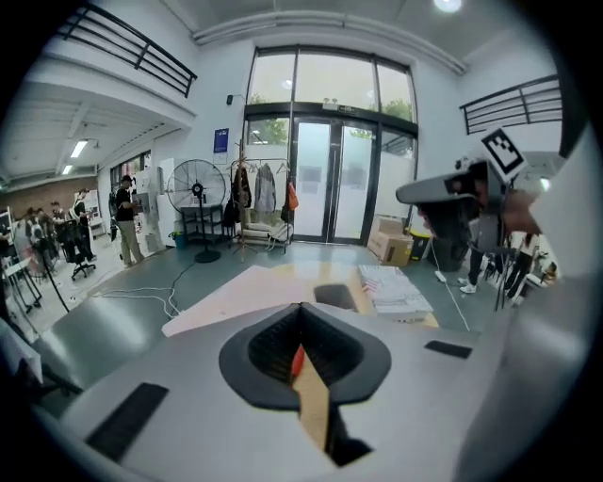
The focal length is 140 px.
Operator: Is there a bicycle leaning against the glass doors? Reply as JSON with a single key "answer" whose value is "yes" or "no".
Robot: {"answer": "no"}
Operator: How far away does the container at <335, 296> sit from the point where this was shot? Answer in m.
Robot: 0.31 m.
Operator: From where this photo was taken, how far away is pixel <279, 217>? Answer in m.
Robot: 2.83 m.
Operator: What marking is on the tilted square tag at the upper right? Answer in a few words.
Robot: A black and white fiducial pattern
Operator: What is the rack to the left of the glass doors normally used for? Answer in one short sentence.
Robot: It is used for hanging up clothes such as coats and jackets.
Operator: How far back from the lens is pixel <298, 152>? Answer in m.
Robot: 2.36 m.
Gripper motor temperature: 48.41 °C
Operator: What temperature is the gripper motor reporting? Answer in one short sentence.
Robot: The gripper motor is reporting 48.41 °C.
